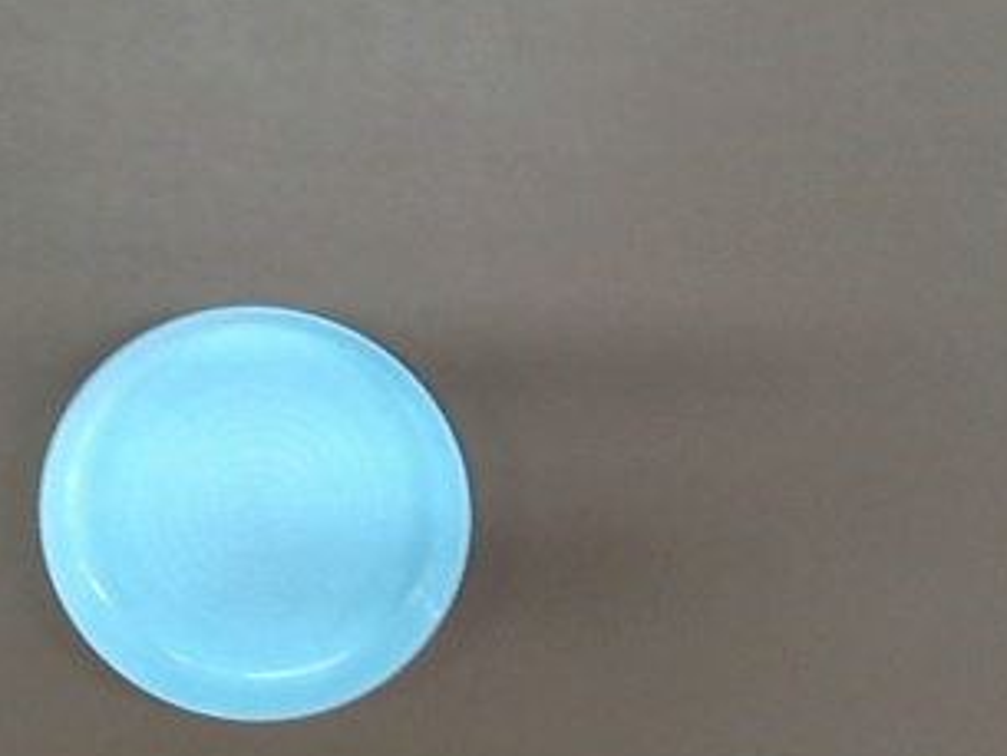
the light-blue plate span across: 0.187 m
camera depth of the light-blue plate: 0.569 m
